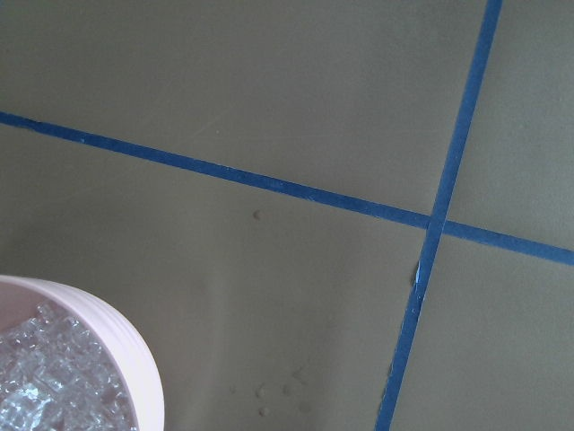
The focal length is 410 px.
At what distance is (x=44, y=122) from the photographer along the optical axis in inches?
13.78

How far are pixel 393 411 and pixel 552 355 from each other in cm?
11.8

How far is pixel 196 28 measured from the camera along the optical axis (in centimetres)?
33.1

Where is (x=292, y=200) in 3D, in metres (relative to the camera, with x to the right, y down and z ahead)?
(0.004, -0.010, 0.316)

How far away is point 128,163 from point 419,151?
0.228 meters

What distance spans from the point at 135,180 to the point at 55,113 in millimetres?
93

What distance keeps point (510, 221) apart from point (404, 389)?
0.142m

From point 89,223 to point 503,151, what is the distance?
32.4cm

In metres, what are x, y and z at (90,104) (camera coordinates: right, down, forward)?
(-0.164, -0.091, 0.344)

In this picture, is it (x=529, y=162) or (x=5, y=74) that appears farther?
(x=5, y=74)

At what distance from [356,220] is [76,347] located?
21.9cm

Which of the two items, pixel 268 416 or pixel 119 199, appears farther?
pixel 119 199

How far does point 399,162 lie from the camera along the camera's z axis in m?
0.304

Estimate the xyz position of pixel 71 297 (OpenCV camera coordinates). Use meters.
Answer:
(-0.130, 0.050, 0.249)

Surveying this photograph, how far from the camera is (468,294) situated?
0.296m

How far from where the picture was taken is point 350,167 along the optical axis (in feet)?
1.017

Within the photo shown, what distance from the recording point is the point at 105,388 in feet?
0.935

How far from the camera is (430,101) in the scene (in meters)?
0.302

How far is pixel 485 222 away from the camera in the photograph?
0.967ft

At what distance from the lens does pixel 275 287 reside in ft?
1.039

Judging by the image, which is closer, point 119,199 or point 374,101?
point 374,101
